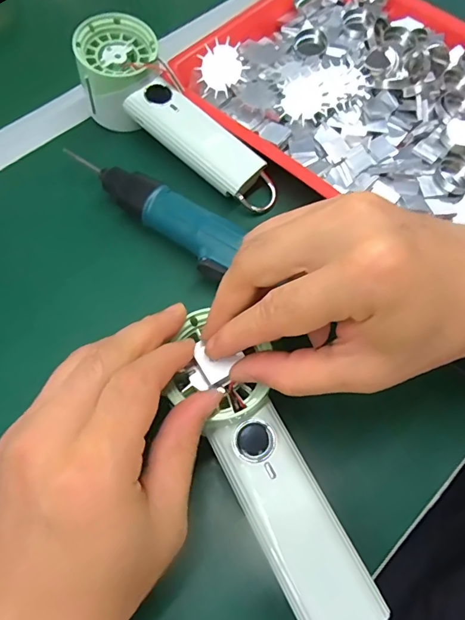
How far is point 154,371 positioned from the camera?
0.19m

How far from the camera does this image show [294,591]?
0.21m

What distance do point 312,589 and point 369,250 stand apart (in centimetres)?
16.3

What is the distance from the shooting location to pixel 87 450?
0.16 metres

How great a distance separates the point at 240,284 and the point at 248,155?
0.17 m

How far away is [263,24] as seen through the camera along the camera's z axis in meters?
0.42

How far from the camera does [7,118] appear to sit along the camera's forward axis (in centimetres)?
97.3

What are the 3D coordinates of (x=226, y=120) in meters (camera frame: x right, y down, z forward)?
(-0.005, -0.153, 0.350)

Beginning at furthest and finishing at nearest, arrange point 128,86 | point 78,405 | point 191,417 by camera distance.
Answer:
point 128,86, point 191,417, point 78,405

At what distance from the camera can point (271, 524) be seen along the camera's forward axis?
21.9 centimetres

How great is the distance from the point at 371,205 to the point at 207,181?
19.7cm

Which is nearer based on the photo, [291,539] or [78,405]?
[78,405]

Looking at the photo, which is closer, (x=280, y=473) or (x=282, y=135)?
(x=280, y=473)

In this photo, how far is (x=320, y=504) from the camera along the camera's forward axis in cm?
22.2

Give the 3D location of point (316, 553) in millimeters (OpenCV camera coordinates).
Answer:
(41, 119, 213)

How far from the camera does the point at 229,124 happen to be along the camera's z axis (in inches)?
13.75

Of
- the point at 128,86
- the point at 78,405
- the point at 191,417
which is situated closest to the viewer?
the point at 78,405

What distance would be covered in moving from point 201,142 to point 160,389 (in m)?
0.22

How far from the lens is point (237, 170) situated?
33.1 cm

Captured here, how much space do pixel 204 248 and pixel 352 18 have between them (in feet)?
0.99

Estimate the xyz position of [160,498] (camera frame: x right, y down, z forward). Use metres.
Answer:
(-0.030, 0.079, 0.182)

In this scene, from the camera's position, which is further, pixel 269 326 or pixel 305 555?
pixel 305 555

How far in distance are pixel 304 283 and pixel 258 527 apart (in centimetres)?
13.1
